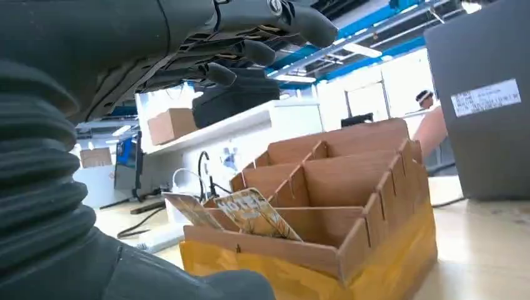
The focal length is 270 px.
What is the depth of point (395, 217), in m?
0.195
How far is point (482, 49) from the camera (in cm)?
33.2
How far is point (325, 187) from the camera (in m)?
0.272
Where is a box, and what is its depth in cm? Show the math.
Position in the image: (172, 124)
Endpoints: (166, 110), (175, 138)
Size in pixels = √((175 - 166)² + (138 - 110)²) = 29 px
Physical size ≈ 11.4 cm
Distance from the camera = focal length · physical size / size in pixels = 270 · 11.4 / 29 = 106.1 cm
